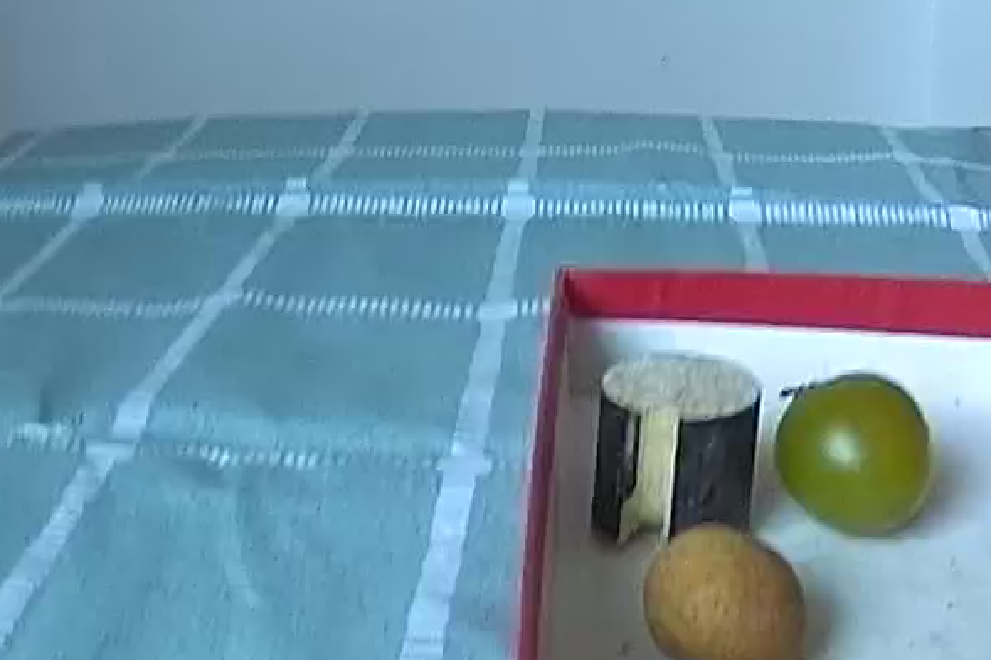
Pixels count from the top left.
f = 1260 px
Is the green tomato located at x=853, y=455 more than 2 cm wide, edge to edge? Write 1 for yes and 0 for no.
1
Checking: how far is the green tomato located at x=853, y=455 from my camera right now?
Around 24.9 cm.
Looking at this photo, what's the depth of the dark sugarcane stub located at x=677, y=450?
Around 24.3 cm.
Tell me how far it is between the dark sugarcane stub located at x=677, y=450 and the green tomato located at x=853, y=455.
Around 3.8 cm.
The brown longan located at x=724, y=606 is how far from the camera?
Around 21.3 cm.
